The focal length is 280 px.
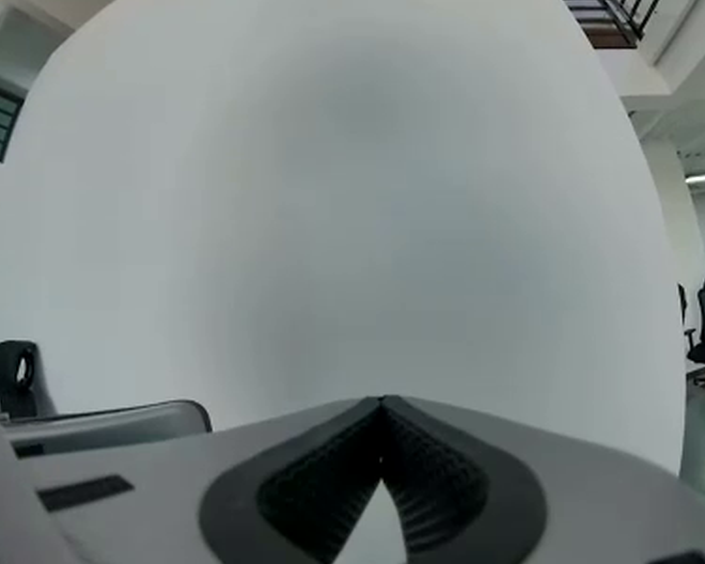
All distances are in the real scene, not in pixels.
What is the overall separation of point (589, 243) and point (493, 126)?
154mm

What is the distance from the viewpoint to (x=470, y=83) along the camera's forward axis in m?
0.254

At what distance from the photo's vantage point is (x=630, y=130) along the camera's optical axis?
191 millimetres

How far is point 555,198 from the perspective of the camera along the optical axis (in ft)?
0.739

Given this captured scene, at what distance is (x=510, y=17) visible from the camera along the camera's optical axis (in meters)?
0.235

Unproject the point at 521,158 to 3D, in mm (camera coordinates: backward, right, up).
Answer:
(-236, 168, 122)

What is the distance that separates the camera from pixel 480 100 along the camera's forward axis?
25.0cm

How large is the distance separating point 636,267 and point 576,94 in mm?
197

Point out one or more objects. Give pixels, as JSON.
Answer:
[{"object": "white wall", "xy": [339, 145]}]

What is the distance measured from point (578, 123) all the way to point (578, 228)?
11.7 cm

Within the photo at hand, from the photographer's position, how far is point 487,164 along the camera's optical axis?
9.78 inches

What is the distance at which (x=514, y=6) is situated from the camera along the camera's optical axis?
0.232 metres

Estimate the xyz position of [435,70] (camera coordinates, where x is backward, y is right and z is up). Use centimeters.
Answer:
(-26.8, 9.2, 24.7)

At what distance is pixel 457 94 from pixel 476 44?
0.277ft

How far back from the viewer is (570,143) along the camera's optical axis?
218mm
